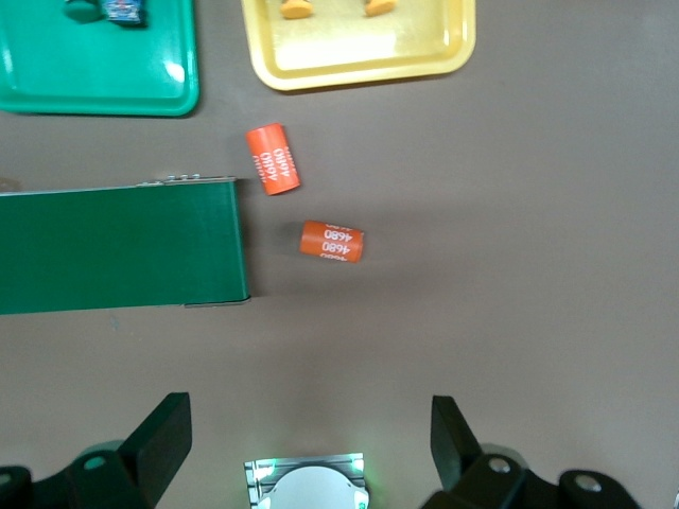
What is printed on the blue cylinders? The printed cylinders are orange, not blue, and they have white characters on them.
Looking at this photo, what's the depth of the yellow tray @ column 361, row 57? The camera is 508 millimetres from the yellow tray @ column 361, row 57.
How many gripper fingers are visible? Two black gripper fingers are visible.
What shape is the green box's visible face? Rectangular
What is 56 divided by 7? It's 8
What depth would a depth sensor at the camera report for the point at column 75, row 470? 102 millimetres or so.
